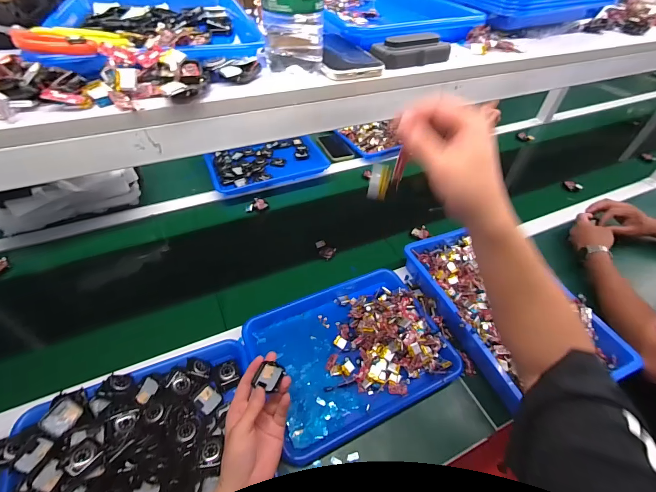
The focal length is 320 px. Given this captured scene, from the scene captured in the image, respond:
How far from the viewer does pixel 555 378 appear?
0.320 metres

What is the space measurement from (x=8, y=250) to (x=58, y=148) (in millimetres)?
667

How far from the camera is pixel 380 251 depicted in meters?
0.754

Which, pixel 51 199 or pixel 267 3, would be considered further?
pixel 51 199

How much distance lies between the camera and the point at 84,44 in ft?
0.979

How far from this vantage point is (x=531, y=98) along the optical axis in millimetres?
1166

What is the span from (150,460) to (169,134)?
1.305ft

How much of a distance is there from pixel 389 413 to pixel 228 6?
0.730 meters

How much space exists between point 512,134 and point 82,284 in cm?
137.9

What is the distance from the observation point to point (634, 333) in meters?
0.584

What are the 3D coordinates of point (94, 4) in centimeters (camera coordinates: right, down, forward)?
(-36.7, -37.9, 50.4)

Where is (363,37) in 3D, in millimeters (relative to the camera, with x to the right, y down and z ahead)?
(48, -281, 433)

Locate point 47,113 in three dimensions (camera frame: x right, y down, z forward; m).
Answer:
(-0.251, -0.119, 0.288)

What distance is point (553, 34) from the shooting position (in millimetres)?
526

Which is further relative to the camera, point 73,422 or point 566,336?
point 73,422

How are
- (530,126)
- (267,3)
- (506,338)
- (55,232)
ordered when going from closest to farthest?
(267,3) < (506,338) < (55,232) < (530,126)

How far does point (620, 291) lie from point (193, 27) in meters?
0.866

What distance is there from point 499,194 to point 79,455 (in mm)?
580

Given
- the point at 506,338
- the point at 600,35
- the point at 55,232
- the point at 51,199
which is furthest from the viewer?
the point at 55,232

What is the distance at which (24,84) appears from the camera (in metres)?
0.278

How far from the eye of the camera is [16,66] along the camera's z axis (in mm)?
278

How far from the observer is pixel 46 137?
29.2 centimetres

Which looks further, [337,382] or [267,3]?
[337,382]
